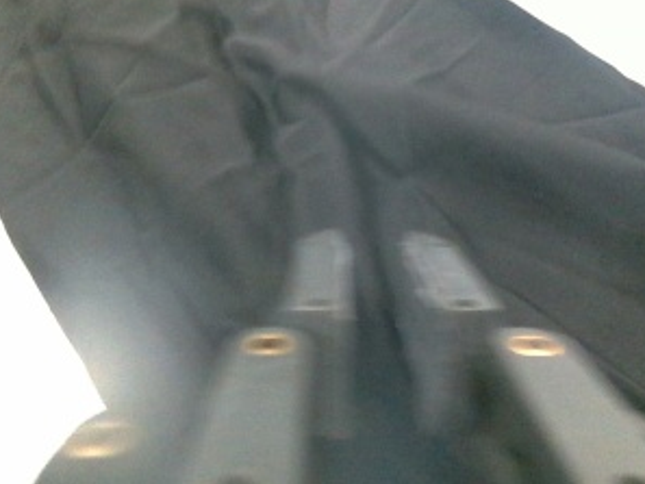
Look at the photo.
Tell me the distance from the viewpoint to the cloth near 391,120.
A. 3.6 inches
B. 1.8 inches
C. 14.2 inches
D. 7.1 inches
D
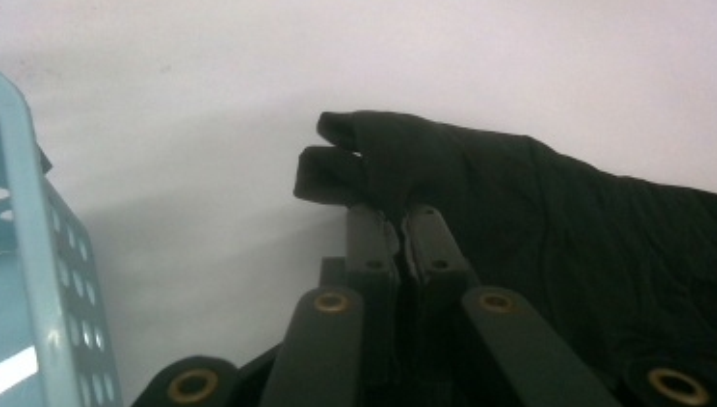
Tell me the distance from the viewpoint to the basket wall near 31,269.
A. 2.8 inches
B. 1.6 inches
A
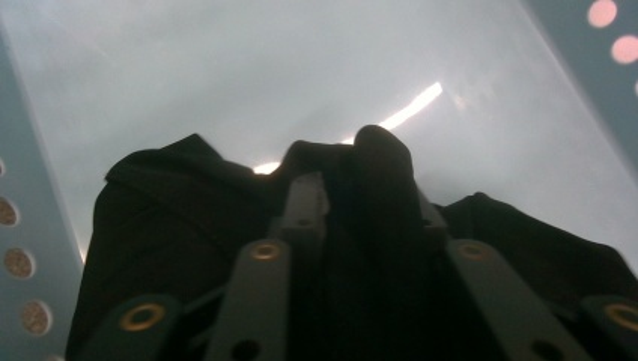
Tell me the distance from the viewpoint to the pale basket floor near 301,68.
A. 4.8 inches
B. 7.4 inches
A
